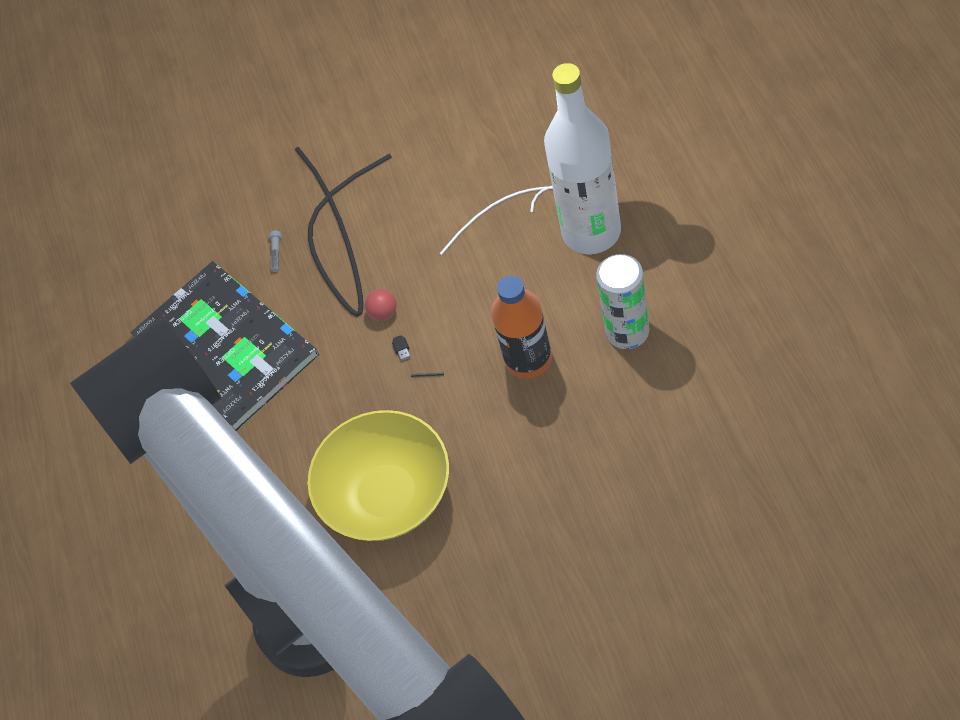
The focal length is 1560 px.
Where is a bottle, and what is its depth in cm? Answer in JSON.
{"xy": [581, 169], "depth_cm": 181.5}
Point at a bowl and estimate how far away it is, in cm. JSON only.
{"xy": [378, 475], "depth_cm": 184.9}
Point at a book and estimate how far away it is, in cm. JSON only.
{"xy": [234, 341], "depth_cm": 196.3}
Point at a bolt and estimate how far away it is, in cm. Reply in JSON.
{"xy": [275, 250], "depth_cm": 202.9}
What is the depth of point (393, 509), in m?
1.823
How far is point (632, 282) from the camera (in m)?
1.776
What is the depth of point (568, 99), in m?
1.744
